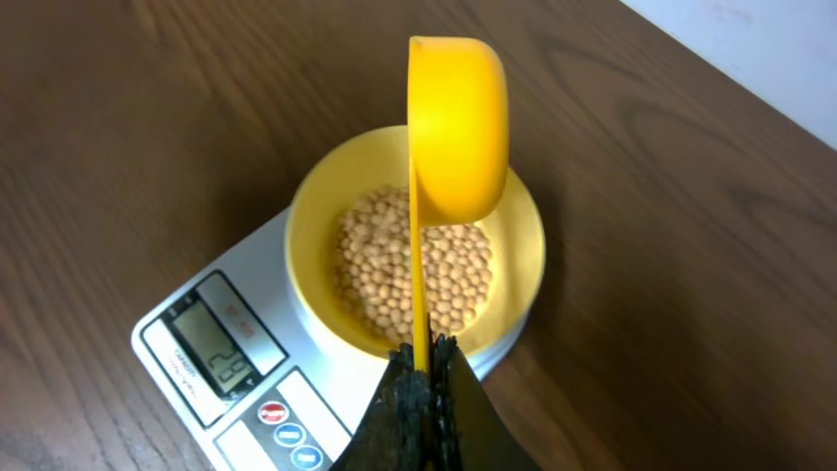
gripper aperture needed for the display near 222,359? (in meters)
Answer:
About 0.018 meters, judging by the image.
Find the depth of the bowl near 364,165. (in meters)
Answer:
Maybe 0.222 meters.
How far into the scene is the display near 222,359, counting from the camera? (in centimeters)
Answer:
I'd say 22.8 centimeters.
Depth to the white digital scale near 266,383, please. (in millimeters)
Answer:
It's about 224 millimeters away.
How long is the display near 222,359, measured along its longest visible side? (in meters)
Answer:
About 0.050 meters.
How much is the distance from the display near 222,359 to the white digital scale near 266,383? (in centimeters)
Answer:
Close to 2.8 centimeters.
